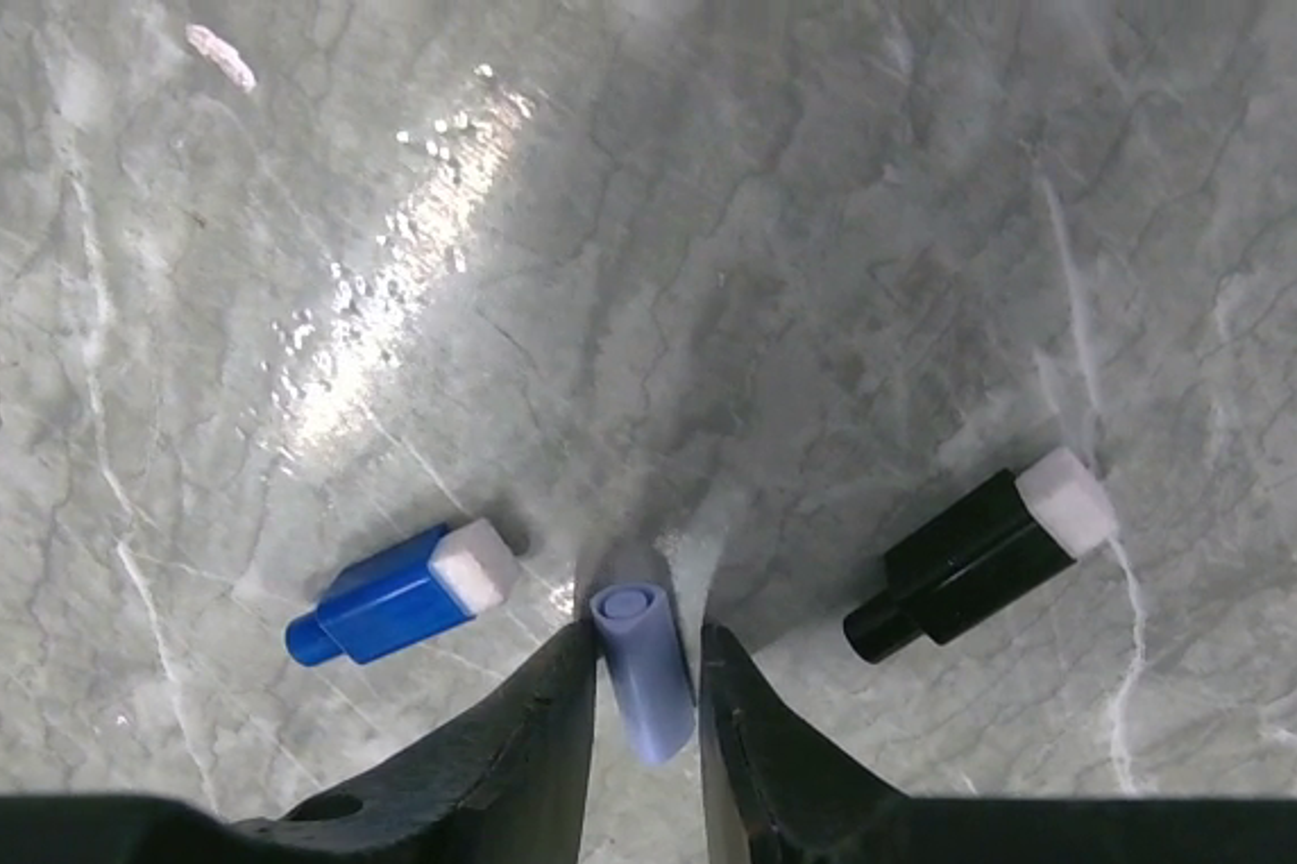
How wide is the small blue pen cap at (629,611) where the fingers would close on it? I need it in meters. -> Best guess: 0.012 m.
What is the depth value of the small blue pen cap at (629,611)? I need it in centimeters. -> Somewhere near 14.2 cm.
